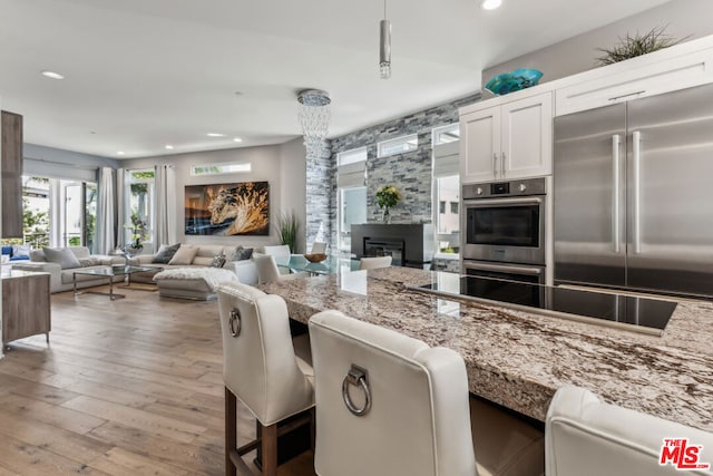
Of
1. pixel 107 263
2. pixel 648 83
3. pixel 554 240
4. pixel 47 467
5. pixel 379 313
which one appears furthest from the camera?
pixel 107 263

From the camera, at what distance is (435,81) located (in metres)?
4.11

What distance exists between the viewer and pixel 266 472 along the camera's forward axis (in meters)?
1.15

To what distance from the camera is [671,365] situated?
742mm

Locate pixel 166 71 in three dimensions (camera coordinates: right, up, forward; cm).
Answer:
(-204, 178, 381)

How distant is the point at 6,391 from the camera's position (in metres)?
2.55

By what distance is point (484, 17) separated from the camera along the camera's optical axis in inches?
98.1

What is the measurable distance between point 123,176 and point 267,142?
4.28 metres

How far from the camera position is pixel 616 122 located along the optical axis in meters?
2.22

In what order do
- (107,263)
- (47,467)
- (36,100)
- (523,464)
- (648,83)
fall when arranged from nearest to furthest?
(523,464) → (47,467) → (648,83) → (36,100) → (107,263)

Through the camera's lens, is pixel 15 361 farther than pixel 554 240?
Yes

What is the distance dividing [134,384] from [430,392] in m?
2.86

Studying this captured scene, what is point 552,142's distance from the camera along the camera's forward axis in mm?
2523

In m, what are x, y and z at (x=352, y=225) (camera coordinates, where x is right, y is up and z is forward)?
(-0.07, 0.21, 6.10)

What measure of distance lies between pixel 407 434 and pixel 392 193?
16.5 ft

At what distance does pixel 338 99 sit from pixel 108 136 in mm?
4736

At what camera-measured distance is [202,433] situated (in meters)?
2.04

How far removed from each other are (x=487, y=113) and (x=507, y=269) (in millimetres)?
1257

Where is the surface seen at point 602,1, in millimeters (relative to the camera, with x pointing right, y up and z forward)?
(1627, 1564, 2355)

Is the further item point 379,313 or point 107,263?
point 107,263

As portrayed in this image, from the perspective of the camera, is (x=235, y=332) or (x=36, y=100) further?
(x=36, y=100)

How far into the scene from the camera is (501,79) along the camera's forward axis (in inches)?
111

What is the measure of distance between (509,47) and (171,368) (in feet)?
12.6
